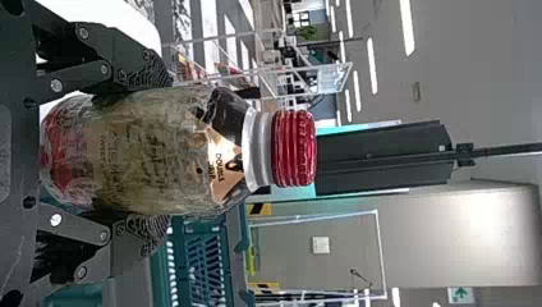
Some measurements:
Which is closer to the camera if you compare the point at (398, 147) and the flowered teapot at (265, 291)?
No flowered teapot in view, so I can't say.
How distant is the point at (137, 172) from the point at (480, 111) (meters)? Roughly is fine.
Roughly 3.2 m.
